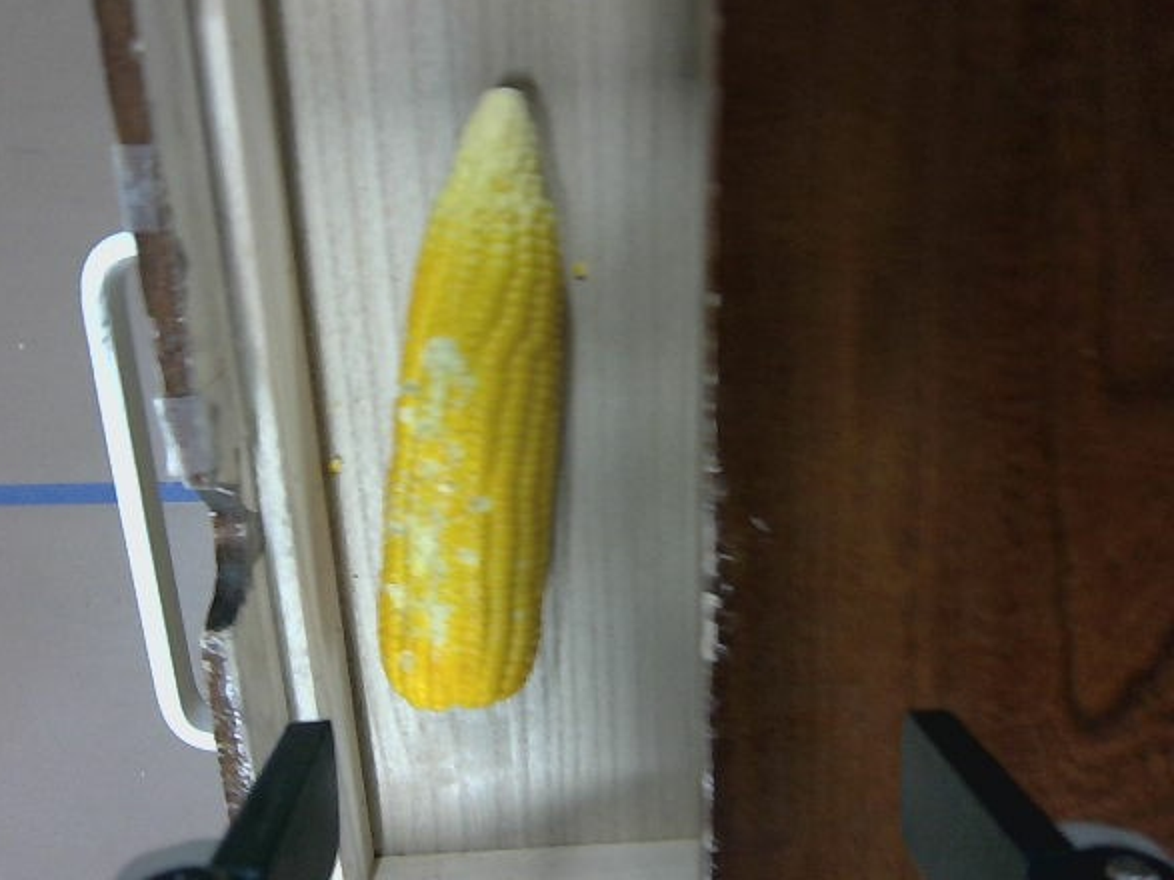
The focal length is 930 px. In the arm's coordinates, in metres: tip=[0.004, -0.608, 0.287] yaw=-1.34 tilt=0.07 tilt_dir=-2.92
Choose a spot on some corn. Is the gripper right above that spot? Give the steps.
Corn: at (479, 409)
Spot straight below the gripper: (578, 484)
Error right in the picture ≈ -0.029 m
Error up in the picture ≈ 0.038 m
Picture right, in the arm's axes = (cos(yaw), sin(yaw)) = (cos(-1.34), sin(-1.34)) = (0.229, -0.973)
Picture up, in the arm's axes = (-sin(yaw), cos(yaw)) = (0.973, 0.229)
Move = error right × picture right + error up × picture up = -0.029 × (0.229, -0.973) + 0.038 × (0.973, 0.229) = (0.030, 0.037) m
Goal = tip + move = (0.004, -0.608) + (0.030, 0.037) = (0.034, -0.571) m
Length of the move = √(0.030² + 0.037²) = 0.048 m
Lined up (within 0.02 m)? 0.048 ≥ 0.02, so no
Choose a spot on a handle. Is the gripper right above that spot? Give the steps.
Handle: at (115, 261)
Spot straight below the gripper: (578, 484)
Error right in the picture ≈ -0.135 m
Error up in the picture ≈ 0.080 m
Picture right, in the arm's axes = (cos(yaw), sin(yaw)) = (cos(-1.34), sin(-1.34)) = (0.229, -0.973)
Picture up, in the arm's axes = (-sin(yaw), cos(yaw)) = (0.973, 0.229)
Move = error right × picture right + error up × picture up = -0.135 × (0.229, -0.973) + 0.080 × (0.973, 0.229) = (0.047, 0.150) m
Goal = tip + move = (0.004, -0.608) + (0.047, 0.150) = (0.051, -0.458) m
Length of the move = √(0.047² + 0.150²) = 0.157 m
Lined up (within 0.02 m)? 0.157 ≥ 0.02, so no
